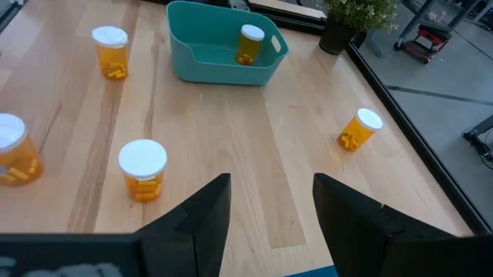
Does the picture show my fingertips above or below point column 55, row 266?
above
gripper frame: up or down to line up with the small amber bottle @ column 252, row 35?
up
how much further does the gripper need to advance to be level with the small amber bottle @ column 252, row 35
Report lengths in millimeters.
about 396mm
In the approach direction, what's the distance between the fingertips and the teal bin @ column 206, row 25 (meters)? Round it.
about 0.43m
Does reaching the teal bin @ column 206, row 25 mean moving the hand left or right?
left
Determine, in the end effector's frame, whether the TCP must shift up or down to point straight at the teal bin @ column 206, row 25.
up
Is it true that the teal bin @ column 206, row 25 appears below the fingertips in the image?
no
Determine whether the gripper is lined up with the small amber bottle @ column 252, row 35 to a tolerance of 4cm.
no
